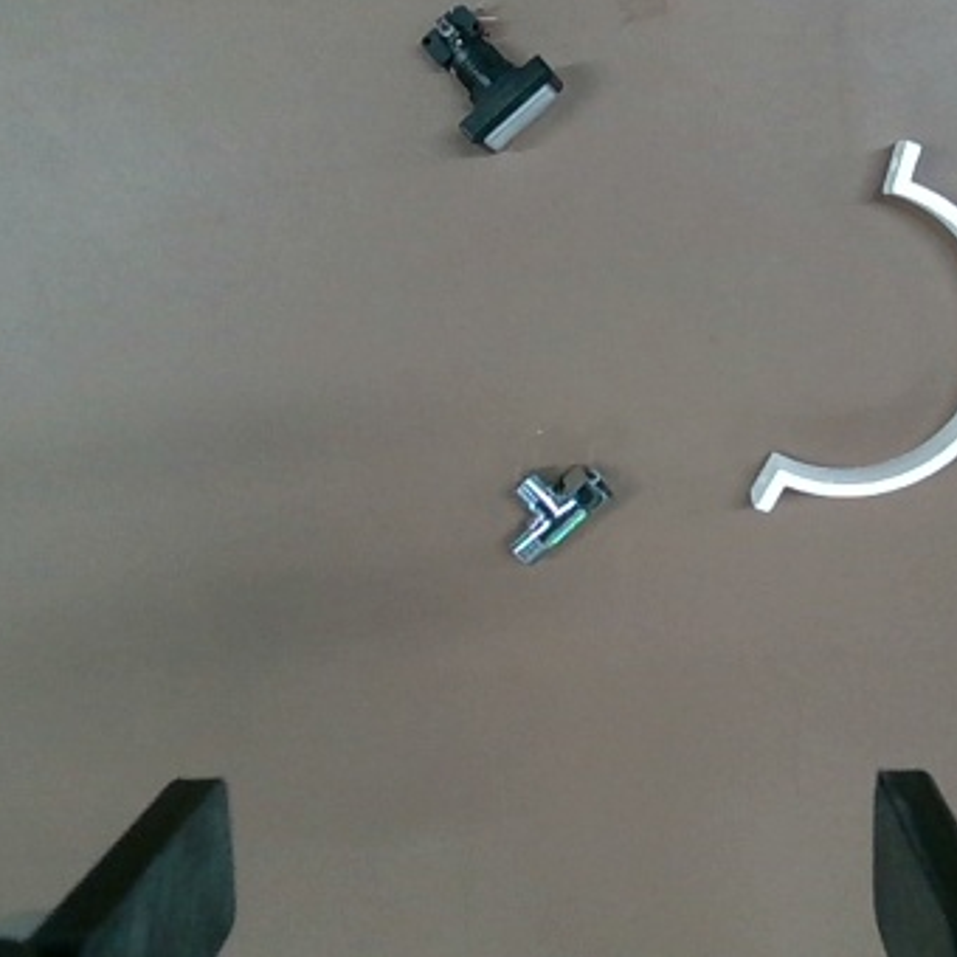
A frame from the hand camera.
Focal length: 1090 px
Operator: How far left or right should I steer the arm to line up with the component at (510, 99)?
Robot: 4.4 centimeters to the left
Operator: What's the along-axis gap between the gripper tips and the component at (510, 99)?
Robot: 35.5 centimeters
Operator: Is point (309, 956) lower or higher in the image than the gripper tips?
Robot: lower
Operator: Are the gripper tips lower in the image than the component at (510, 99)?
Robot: yes
